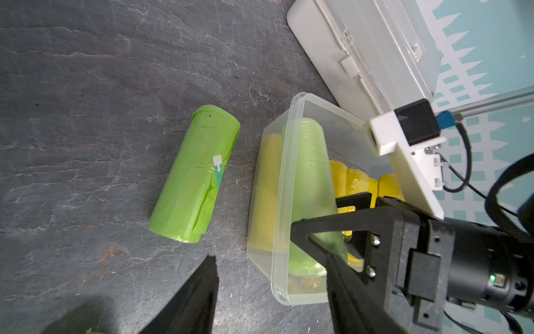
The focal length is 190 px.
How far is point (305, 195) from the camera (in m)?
0.18
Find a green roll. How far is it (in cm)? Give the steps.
Location: (180, 217)
Edges: (173, 164), (219, 183)
Span in the image = √((219 − 173)² + (183 − 164)²) = 50 px
True span ≈ 4.7 cm
Depth = focal length × true span ÷ span in the image = 190 × 4.7 ÷ 50 = 17.9 cm
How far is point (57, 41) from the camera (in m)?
0.17
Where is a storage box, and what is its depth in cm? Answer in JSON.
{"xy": [368, 43], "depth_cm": 27.5}
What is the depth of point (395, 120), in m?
0.15
